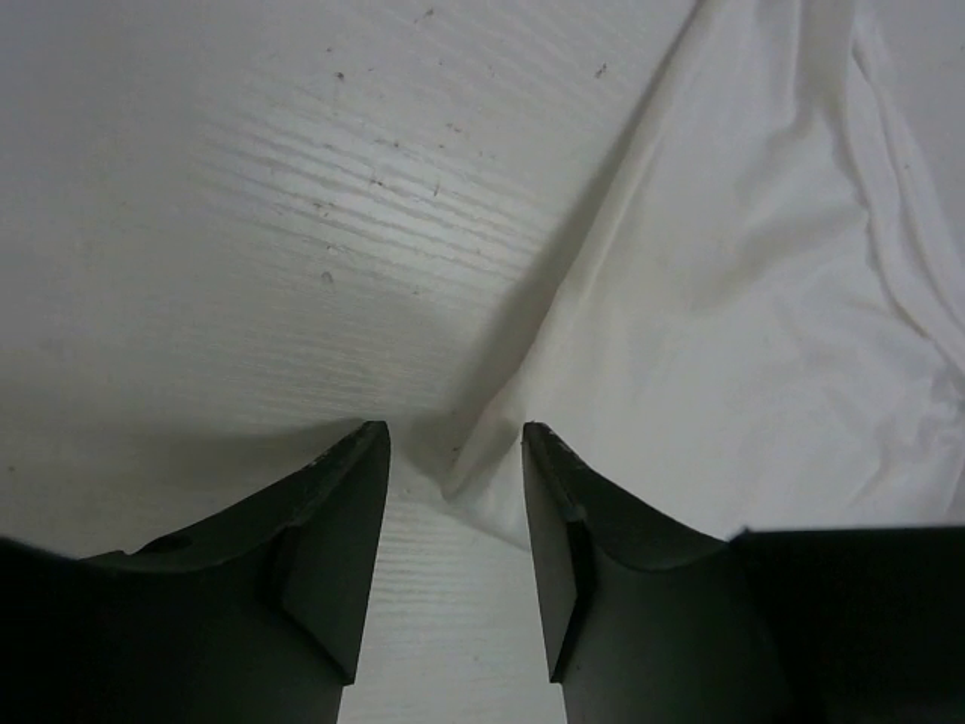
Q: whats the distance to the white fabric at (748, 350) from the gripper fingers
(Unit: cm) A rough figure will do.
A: 14 centimeters
